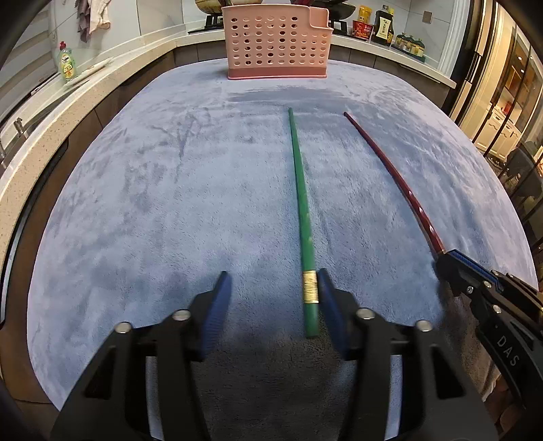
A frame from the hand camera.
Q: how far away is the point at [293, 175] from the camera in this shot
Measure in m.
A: Approximately 0.168 meters.
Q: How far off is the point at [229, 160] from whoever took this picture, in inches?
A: Depth: 7.0 inches.
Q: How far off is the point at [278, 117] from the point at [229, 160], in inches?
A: Around 3.5 inches, point to point.
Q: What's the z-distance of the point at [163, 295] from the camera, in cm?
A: 11.2 centimeters, roughly.
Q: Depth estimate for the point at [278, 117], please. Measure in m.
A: About 0.220 meters from the camera.
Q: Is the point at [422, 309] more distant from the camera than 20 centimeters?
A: No
